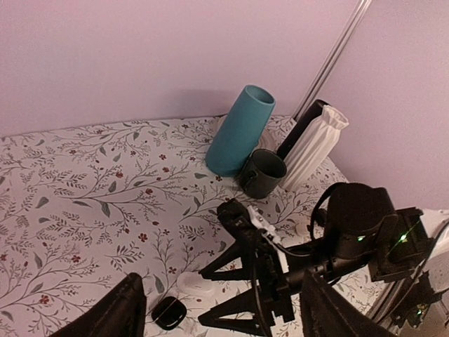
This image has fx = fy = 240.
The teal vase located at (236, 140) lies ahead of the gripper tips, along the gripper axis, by 0.412m.
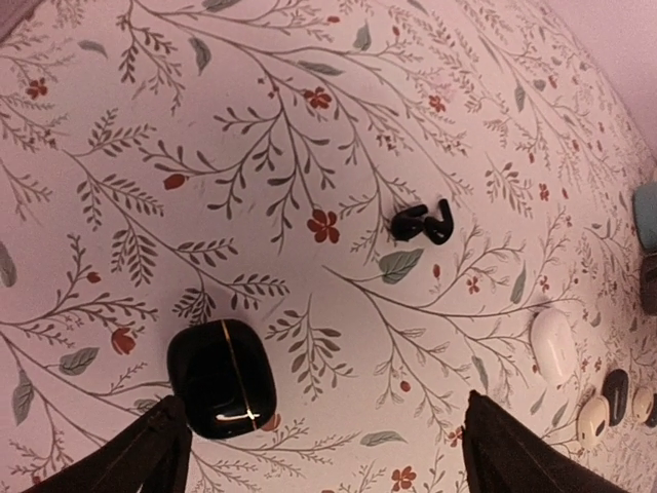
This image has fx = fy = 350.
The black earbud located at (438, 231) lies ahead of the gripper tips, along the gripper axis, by 0.120m.
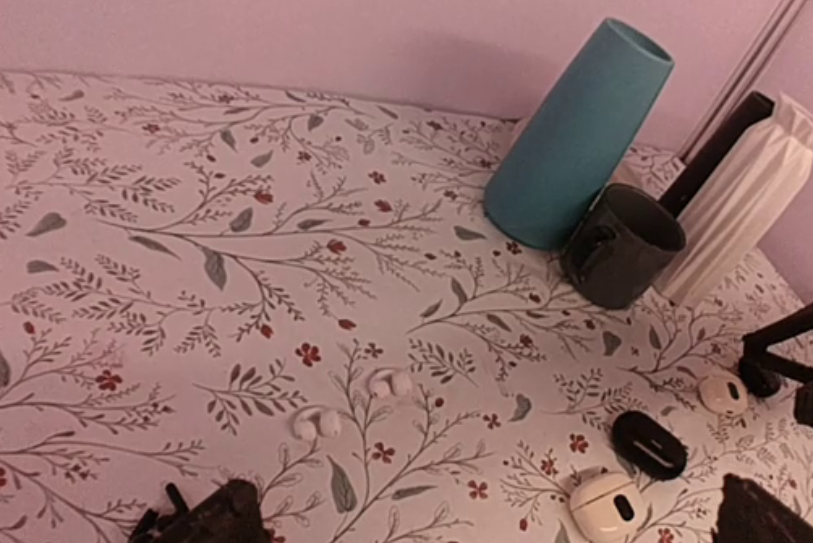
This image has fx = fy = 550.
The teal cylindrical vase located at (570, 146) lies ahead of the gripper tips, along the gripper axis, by 0.384m.
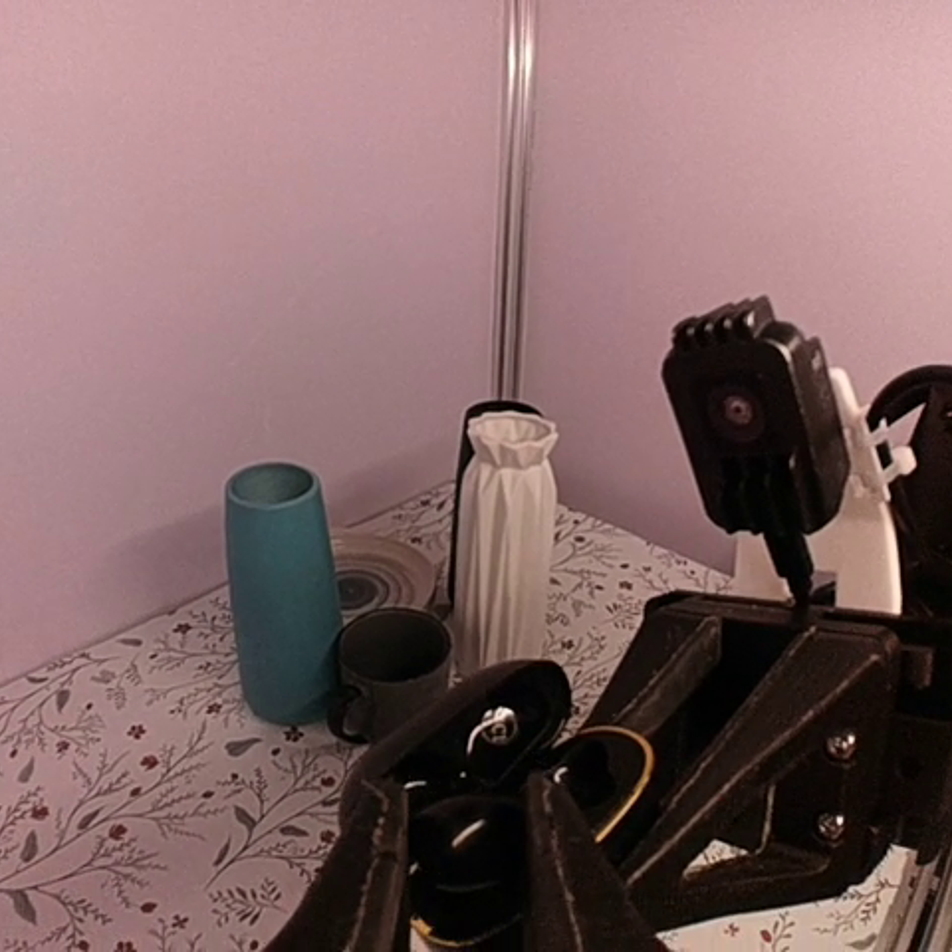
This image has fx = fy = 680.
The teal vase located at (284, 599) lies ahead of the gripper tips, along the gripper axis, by 0.329m.
